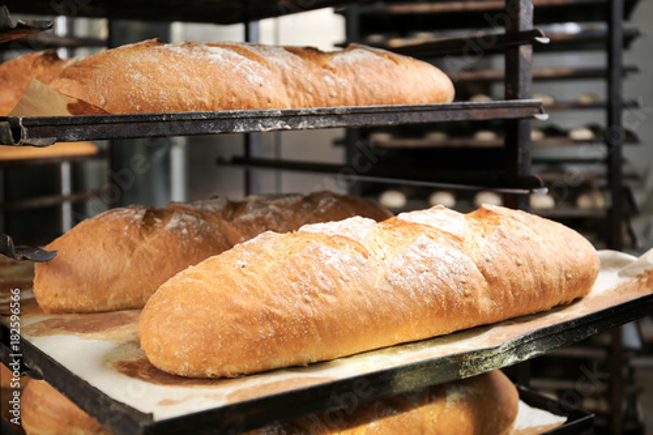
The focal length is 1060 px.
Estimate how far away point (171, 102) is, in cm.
96.1
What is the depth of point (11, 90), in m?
1.096
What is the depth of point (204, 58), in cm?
99.8
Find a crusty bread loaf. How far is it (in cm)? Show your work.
Location: (359, 289)
Edges: (140, 328), (590, 246)
Size in pixels = √((590 − 140)² + (328 − 246)²) = 457 px
Physical size ≈ 39.6 cm
Depth = focal length × physical size ÷ size in pixels = 1060 × 39.6 ÷ 457 = 91.9 cm
